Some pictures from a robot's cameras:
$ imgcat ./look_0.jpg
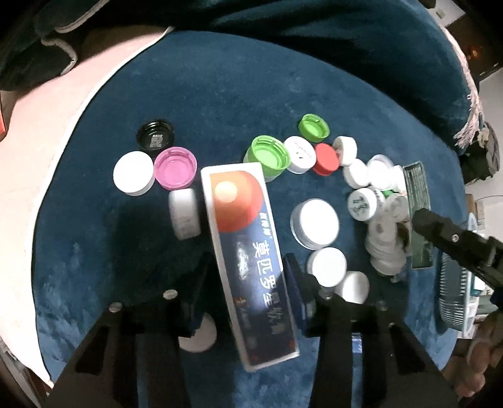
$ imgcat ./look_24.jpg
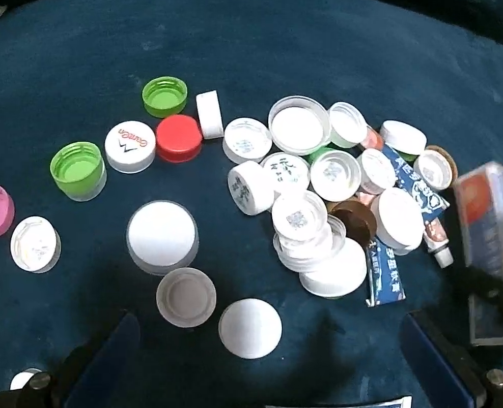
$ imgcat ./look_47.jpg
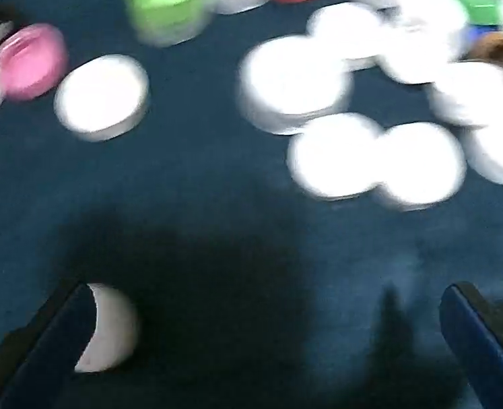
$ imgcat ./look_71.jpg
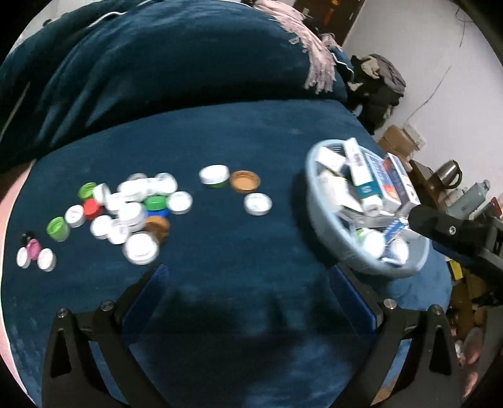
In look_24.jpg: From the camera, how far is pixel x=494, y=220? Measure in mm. about 178 mm
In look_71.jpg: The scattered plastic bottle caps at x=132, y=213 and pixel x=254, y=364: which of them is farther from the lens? the scattered plastic bottle caps at x=132, y=213
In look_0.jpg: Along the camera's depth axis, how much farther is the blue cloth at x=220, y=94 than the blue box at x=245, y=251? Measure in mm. about 59 mm
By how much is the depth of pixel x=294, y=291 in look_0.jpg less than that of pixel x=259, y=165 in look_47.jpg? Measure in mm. 64 mm
